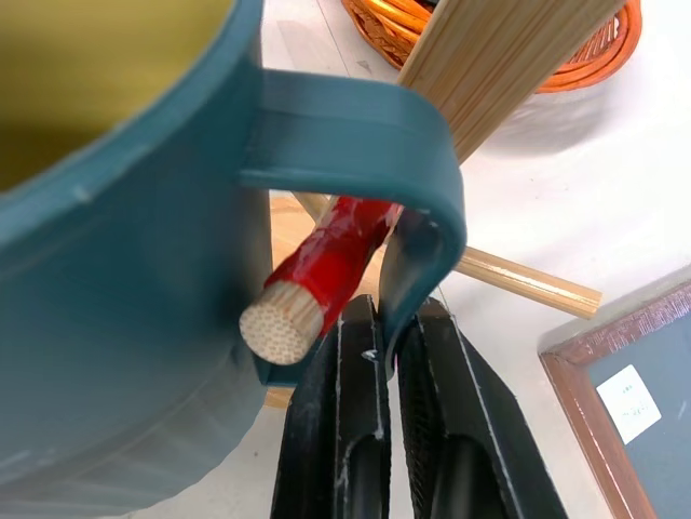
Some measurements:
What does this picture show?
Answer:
A black gripper holds the handle of a blue-green mug with a yellow inside, with wooden sticks, an orange woven basket and a framed board around it.
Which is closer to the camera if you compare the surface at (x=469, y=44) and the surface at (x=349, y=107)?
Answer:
Looks like the surface at (x=349, y=107).
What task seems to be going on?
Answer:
Gripping a mug by its handle
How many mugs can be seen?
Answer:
There is one mug.
